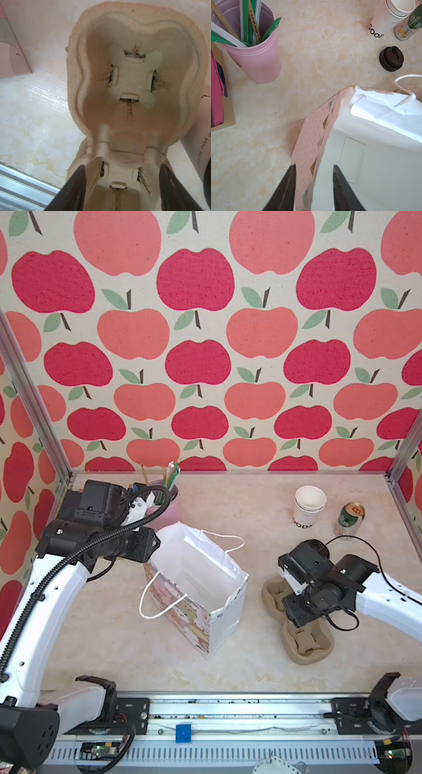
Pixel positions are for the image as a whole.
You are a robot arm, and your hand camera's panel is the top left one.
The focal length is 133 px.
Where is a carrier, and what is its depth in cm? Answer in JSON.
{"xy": [135, 9], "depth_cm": 9.4}
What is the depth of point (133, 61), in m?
0.142
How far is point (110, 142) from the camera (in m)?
0.117
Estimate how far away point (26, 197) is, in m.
0.225
